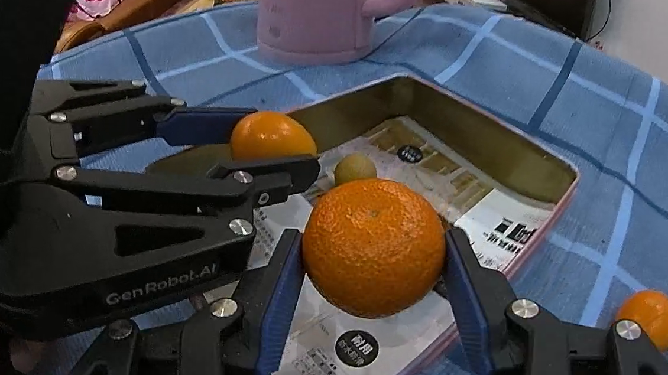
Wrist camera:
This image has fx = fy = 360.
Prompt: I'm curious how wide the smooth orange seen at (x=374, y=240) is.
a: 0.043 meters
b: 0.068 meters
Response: a

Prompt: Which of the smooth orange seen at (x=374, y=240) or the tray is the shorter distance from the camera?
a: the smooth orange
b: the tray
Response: a

